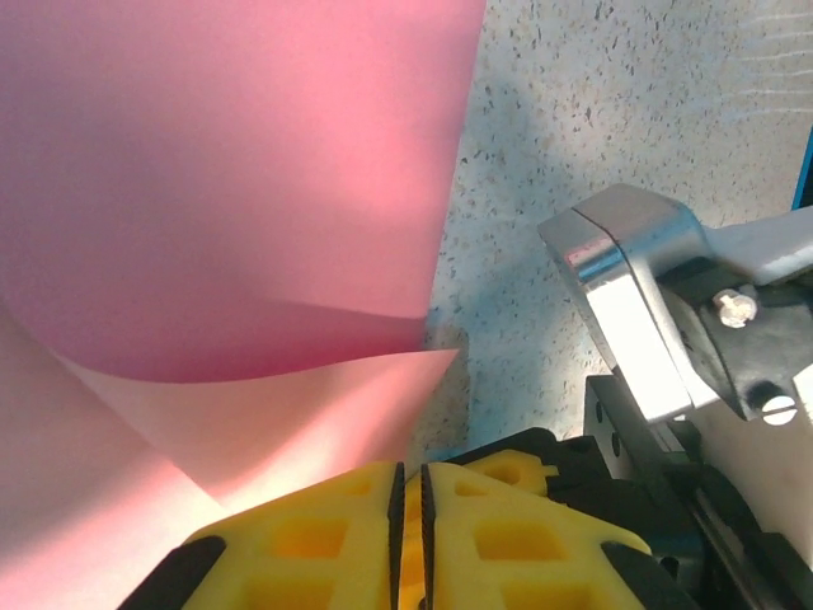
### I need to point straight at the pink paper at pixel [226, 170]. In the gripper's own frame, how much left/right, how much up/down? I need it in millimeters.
35 to the left and 53 up

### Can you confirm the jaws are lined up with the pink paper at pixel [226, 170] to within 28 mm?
No

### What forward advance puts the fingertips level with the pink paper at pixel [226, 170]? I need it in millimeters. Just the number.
25

